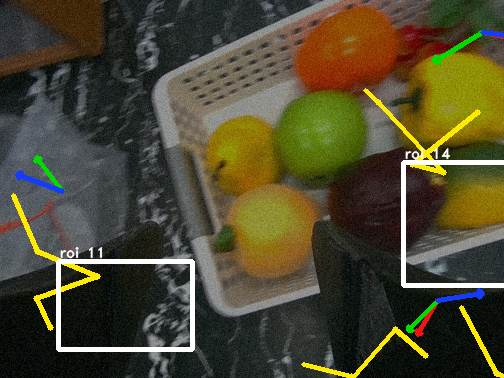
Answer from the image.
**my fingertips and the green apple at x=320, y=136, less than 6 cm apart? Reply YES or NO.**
NO

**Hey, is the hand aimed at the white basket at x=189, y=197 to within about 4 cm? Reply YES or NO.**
NO

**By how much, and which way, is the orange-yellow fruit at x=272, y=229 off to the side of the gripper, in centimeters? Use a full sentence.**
The horizontal offset in the image from the tool tip to the orange-yellow fruit at x=272, y=229 is 2.3 cm right.

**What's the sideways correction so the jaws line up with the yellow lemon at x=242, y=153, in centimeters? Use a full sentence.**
For the fingers to line up with the yellow lemon at x=242, y=153, the hand should shift 0.2 cm right.

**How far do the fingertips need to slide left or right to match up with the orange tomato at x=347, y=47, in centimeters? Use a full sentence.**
With respect to the gripper tips, the lateral displacement of the orange tomato at x=347, y=47 is 8.4 cm right.

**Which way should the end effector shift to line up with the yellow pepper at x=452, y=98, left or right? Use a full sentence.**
Relative to the gripper, the yellow pepper at x=452, y=98 is on the right.

